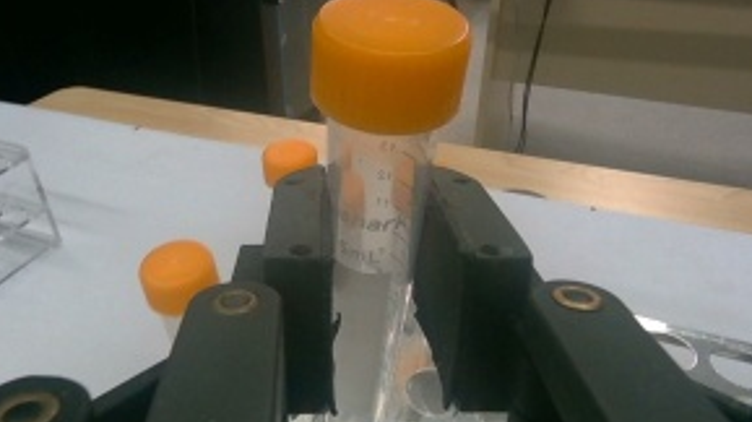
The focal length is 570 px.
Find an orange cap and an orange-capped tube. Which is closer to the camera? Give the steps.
Orange cap: at (178, 272), depth ≈ 15.5 cm
Orange-capped tube: at (290, 154), depth ≈ 21.0 cm
Depths: 15.5 < 21.0
Answer: orange cap
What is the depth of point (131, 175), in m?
0.456
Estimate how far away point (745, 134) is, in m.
1.939
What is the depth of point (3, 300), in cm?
33.8
